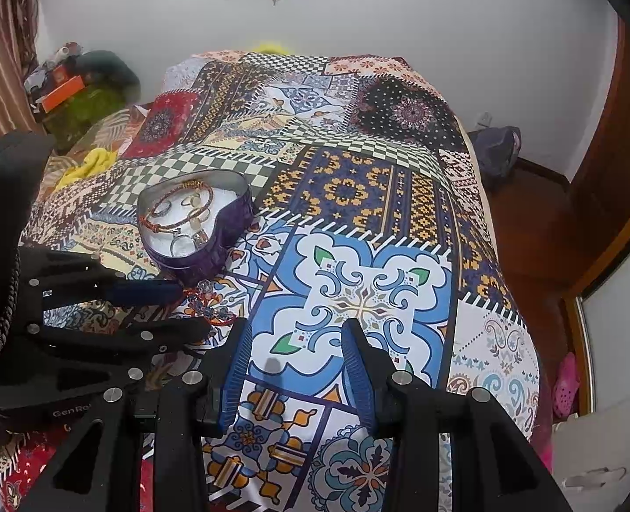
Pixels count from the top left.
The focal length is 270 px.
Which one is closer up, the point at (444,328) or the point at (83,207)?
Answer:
The point at (444,328)
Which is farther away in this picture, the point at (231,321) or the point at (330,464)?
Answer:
The point at (231,321)
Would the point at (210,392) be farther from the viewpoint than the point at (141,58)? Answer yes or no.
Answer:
No
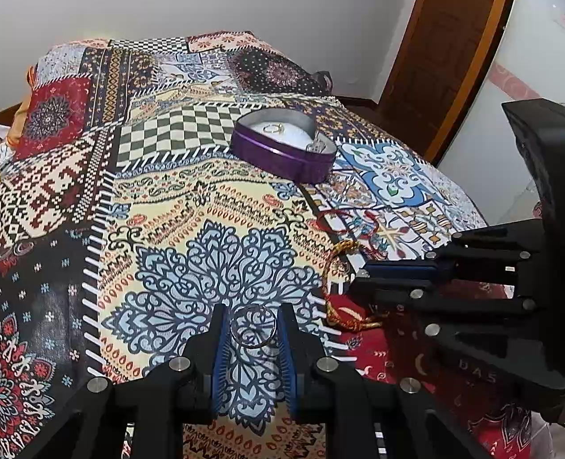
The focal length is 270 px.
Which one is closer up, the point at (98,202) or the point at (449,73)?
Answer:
The point at (98,202)
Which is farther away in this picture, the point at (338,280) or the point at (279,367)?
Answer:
The point at (338,280)
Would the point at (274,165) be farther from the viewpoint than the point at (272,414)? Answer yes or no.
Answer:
Yes
